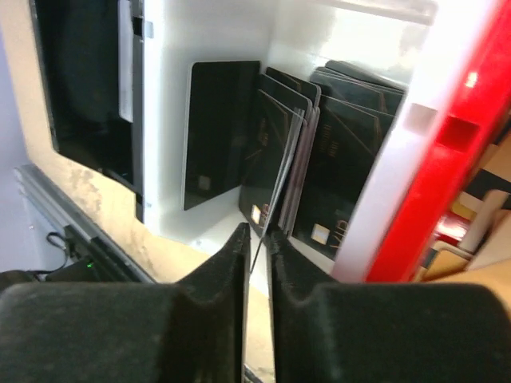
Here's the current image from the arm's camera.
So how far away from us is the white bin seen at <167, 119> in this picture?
About 0.151 metres from the camera.

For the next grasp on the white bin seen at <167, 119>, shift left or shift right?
Hmm, left.

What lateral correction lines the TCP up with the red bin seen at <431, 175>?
Looks like 0.045 metres to the right.

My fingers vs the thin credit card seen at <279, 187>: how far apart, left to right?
0.012 metres to the right.

